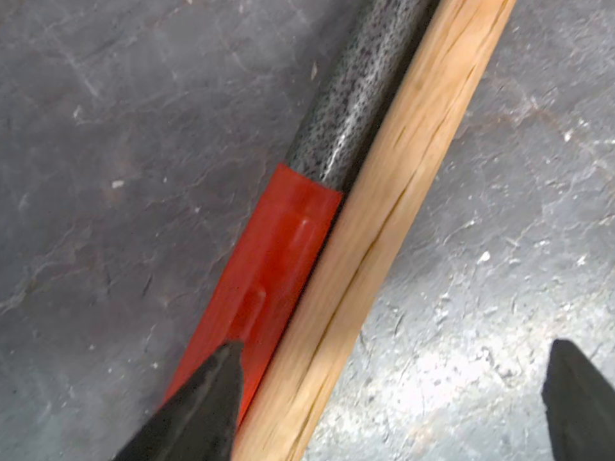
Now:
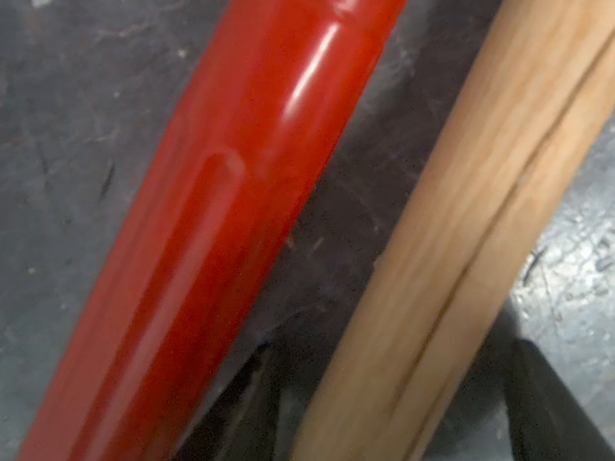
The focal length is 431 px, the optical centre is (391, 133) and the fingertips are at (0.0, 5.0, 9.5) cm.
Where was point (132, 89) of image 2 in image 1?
[166, 231]
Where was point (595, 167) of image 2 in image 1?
[430, 262]
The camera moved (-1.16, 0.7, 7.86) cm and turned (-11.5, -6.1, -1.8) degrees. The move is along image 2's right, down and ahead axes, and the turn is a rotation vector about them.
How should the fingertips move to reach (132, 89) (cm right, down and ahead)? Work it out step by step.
Same point in image 1: (166, 231)
Lens distortion: small
With the camera's turn undone = (166, 231) rotated by (11.5, 6.1, 1.8) degrees = (224, 134)
Disparity in x = 224 - 132 = 92 px
Pixels from centre = 224 - 391 = -167 px
Depth = (focal length · move right - pixels from centre · move ahead) / disparity = (431 · (-1.16) - (-167) · 7.86) / 92 = (-499.96 - (-1312.62)) / 92 = 812.66 / 92 = 8.8 cm
Right of the camera = (x - centre x) · depth / focal length = (132 - 391) · 8.8 / 431 = -5.3 cm
Down from the camera = (y - centre y) · depth / focal length = (89 - 133) · 8.8 / 431 = -0.9 cm
From the fingertips = (right, down, depth) - fingertips = (-5.3, -0.9, 8.8) - (0.0, 5.0, 9.5) = (-5.3, -5.9, -0.7) cm
Between the fingers? no
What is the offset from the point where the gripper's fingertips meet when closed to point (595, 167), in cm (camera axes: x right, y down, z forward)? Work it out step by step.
Same point in image 1: (430, 262)
Lens distortion: small
With the camera's turn undone = (430, 262) rotated by (11.5, 6.1, 1.8) degrees = (472, 175)
Disparity in x = 472 - 595 = -123 px
Pixels from centre = 472 - 391 = 81 px
Depth = (focal length · move right - pixels from centre · move ahead) / disparity = (431 · (-1.16) - 81 · 7.86) / (-123) = (-499.96 - 636.66) / (-123) = -1136.62 / (-123) = 9.2 cm
Right of the camera = (x - centre x) · depth / focal length = (595 - 391) · 9.2 / 431 = 4.4 cm
Down from the camera = (y - centre y) · depth / focal length = (167 - 133) · 9.2 / 431 = 0.7 cm
From the fingertips = (right, down, depth) - fingertips = (4.4, 0.7, 9.2) - (0.0, 5.0, 9.5) = (4.4, -4.3, -0.3) cm
Between the fingers? no
